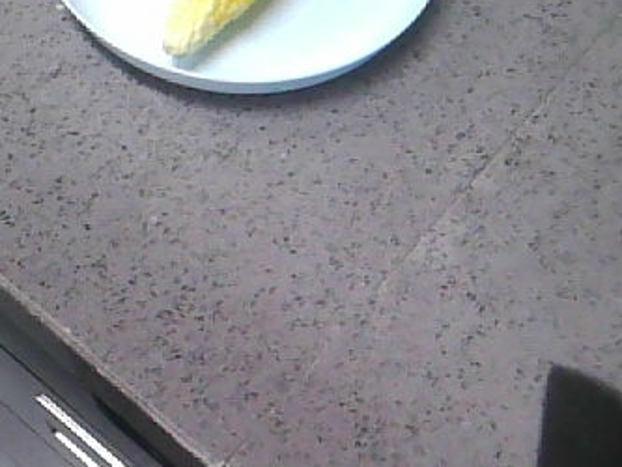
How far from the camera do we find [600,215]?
0.39 meters

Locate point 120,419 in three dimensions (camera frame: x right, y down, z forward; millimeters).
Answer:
(-74, 73, 356)

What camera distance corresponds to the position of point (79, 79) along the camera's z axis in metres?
0.39

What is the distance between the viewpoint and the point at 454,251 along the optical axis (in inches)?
14.59

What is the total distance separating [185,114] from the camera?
1.272 ft

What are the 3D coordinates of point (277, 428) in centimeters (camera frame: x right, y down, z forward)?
(-1.2, 6.9, 32.7)

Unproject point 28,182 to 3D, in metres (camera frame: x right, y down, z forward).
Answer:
(-0.114, -0.021, 0.363)

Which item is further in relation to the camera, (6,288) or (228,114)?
(228,114)

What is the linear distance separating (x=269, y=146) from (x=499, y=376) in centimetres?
12.9

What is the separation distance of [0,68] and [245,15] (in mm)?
111

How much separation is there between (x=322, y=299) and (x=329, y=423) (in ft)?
0.16

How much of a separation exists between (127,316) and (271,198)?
3.01 inches

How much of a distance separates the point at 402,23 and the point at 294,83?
57 mm

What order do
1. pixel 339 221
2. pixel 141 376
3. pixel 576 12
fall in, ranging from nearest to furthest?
pixel 141 376, pixel 339 221, pixel 576 12

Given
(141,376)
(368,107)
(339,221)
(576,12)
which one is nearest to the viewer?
(141,376)

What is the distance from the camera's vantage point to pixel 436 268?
36.6 centimetres

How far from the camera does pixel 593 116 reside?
1.350ft

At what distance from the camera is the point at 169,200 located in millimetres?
366

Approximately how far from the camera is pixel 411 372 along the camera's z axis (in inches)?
13.54

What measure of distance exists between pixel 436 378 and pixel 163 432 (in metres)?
0.10

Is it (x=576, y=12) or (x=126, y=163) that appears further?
(x=576, y=12)

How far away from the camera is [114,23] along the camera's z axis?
40.1 centimetres

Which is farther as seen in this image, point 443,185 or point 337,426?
point 443,185
